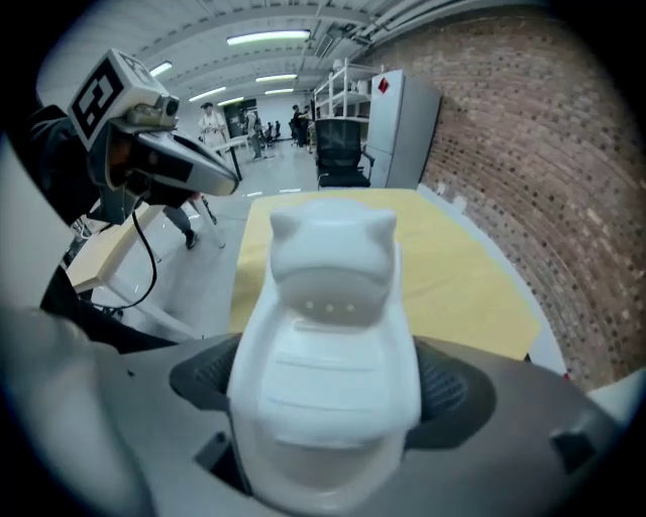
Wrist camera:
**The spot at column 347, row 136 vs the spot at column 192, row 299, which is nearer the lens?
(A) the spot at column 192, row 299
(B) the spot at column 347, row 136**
A

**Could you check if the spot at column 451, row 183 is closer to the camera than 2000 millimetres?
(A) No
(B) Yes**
B

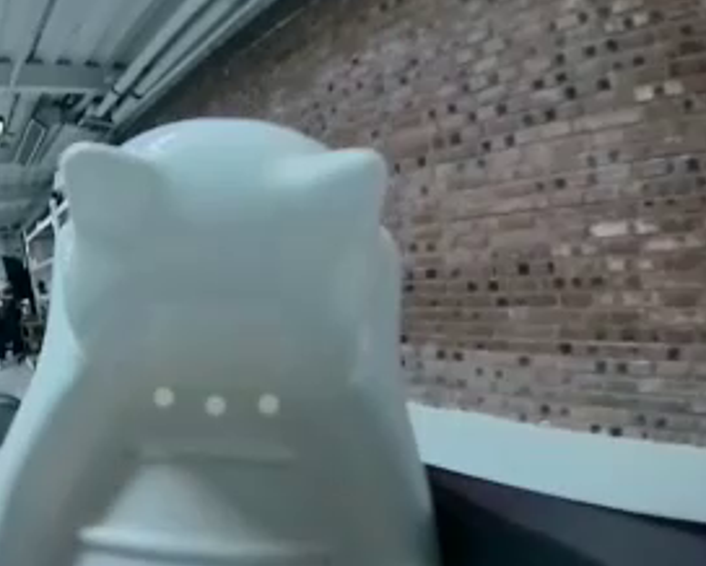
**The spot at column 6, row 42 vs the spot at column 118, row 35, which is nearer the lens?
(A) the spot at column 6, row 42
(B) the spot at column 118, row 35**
A

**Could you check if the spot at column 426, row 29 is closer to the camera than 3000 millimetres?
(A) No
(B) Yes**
B

